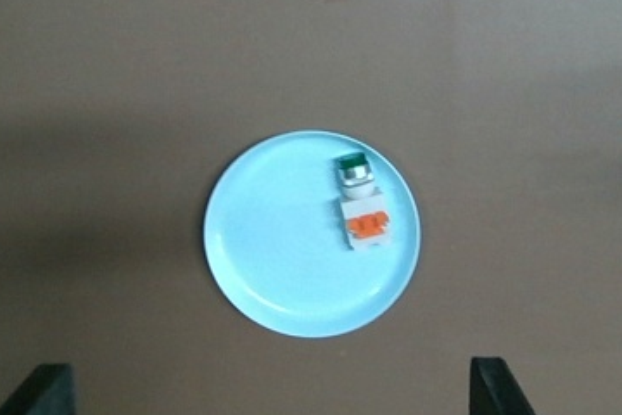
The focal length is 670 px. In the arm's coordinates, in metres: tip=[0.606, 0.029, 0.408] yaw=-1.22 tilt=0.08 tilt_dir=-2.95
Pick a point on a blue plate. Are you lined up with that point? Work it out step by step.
Blue plate: pixel (284, 261)
Going straight down, the gripper lands at: (312, 115)
Offset right in the image ~ -0.027 m
Offset up in the image ~ -0.130 m
Image right, in the arm's axes = (cos(yaw), sin(yaw)) = (cos(-1.22), sin(-1.22)) = (0.344, -0.939)
Image up, in the arm's axes = (-sin(yaw), cos(yaw)) = (0.939, 0.344)
Move = offset right * image right + offset up * image up = -0.027 * (0.344, -0.939) + (-0.130) * (0.939, 0.344) = (-0.131, -0.019) m
Target = tip + move = (0.606, 0.029) + (-0.131, -0.019) = (0.475, 0.010) m
Length of the move = sqrt((-0.131)**2 + (-0.019)**2) = 0.132 m
Lined up (within 0.02 m)? 0.132 >= 0.02, so no
